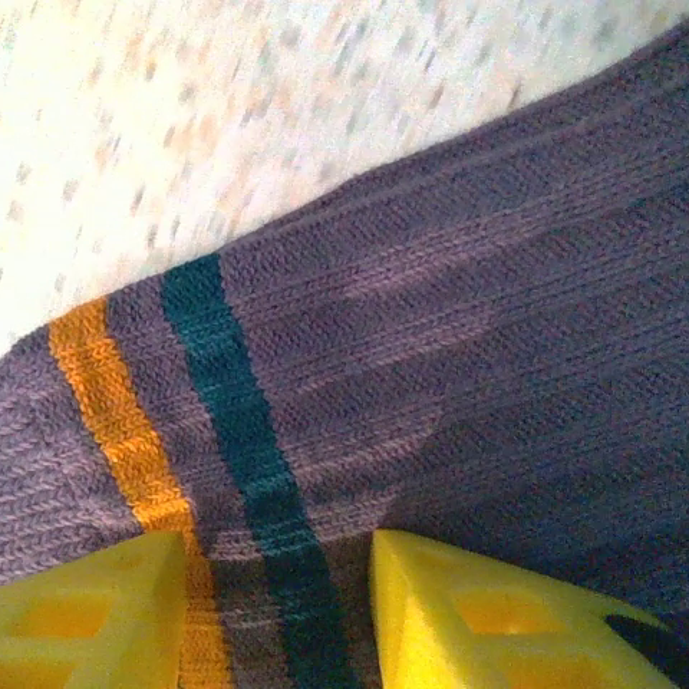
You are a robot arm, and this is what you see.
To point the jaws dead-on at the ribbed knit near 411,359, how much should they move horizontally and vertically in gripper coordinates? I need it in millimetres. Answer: right 21; up 31
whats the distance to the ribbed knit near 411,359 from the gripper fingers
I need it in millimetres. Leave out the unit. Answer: 39
